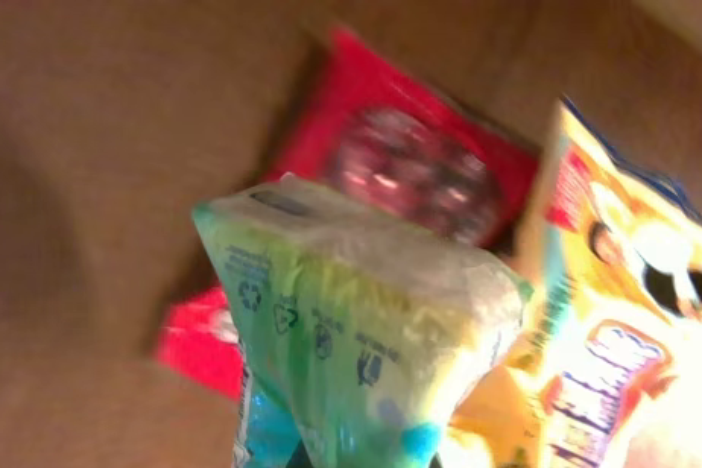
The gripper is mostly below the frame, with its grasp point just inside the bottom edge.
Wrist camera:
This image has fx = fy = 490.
The picture puts the green packet seen at (376, 309) at a depth of 69 mm.
The gripper, to aim squarely at the green packet seen at (376, 309), must move in the image up.
The distance separating the orange plastic-wrapped packet seen at (623, 259) from the fingertips is 161 mm.
